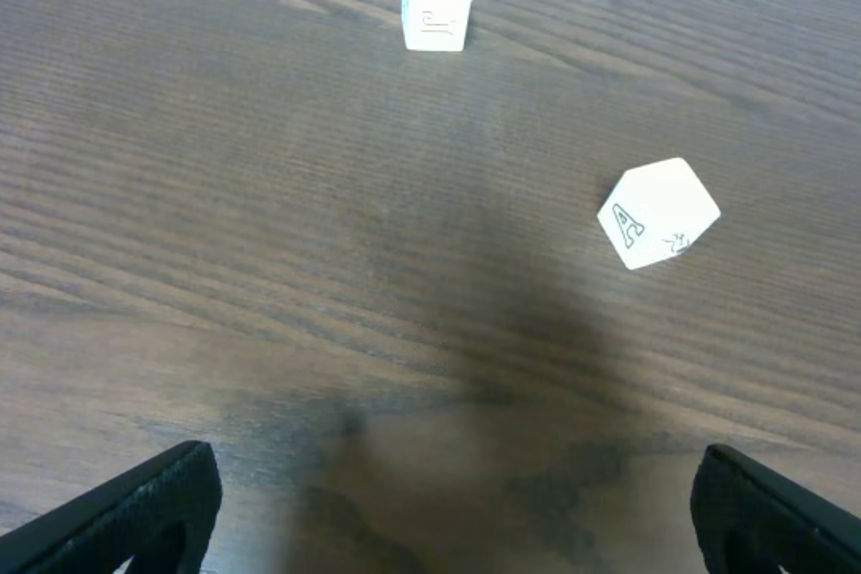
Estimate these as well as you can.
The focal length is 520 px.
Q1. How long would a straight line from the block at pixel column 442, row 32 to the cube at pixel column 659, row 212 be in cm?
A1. The straight-line distance between the block at pixel column 442, row 32 and the cube at pixel column 659, row 212 is 14.2 centimeters.

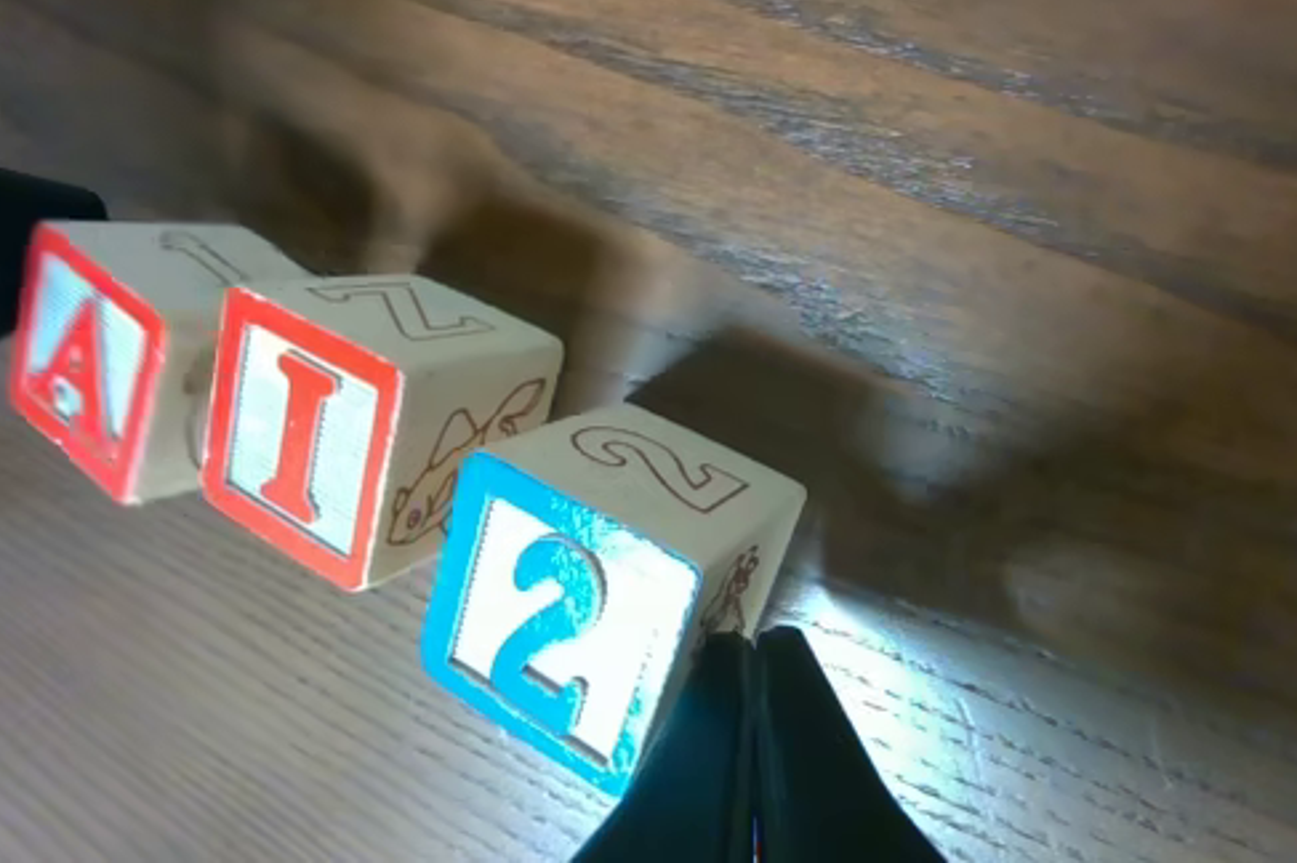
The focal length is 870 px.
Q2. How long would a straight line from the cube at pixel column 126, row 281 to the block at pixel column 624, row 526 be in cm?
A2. The straight-line distance between the cube at pixel column 126, row 281 and the block at pixel column 624, row 526 is 8.0 centimeters.

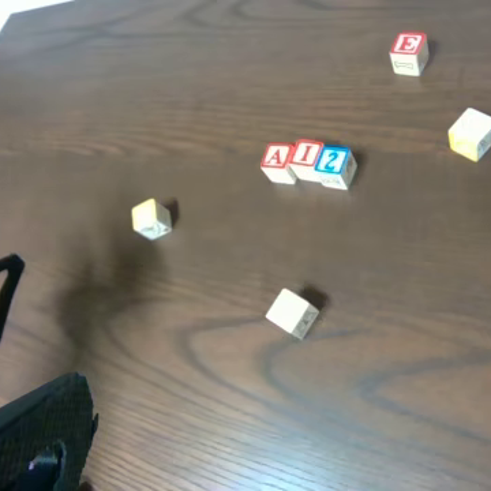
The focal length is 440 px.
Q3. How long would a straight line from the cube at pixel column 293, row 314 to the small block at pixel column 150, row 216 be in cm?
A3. The straight-line distance between the cube at pixel column 293, row 314 and the small block at pixel column 150, row 216 is 21.3 centimeters.

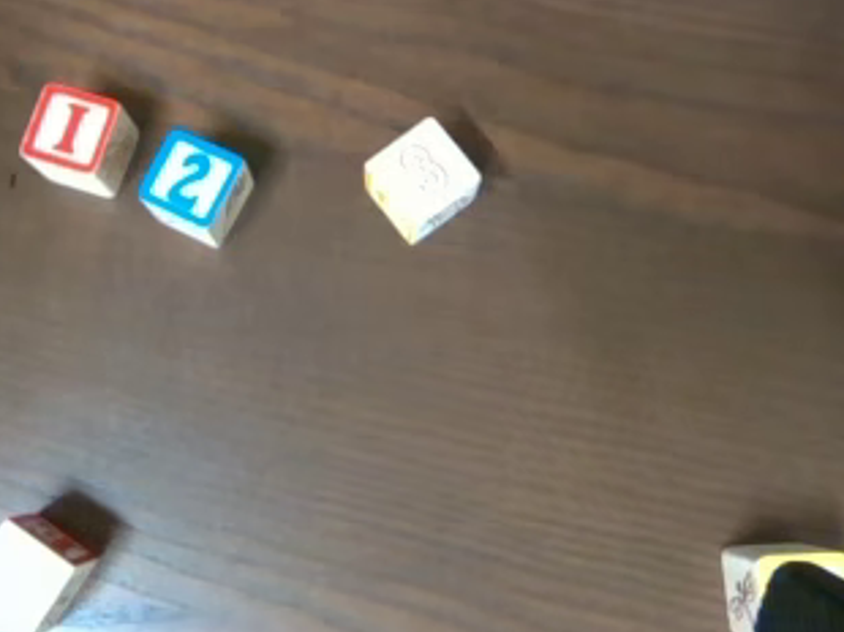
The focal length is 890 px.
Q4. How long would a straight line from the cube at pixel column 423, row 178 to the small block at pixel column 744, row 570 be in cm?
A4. The straight-line distance between the cube at pixel column 423, row 178 and the small block at pixel column 744, row 570 is 17.0 centimeters.

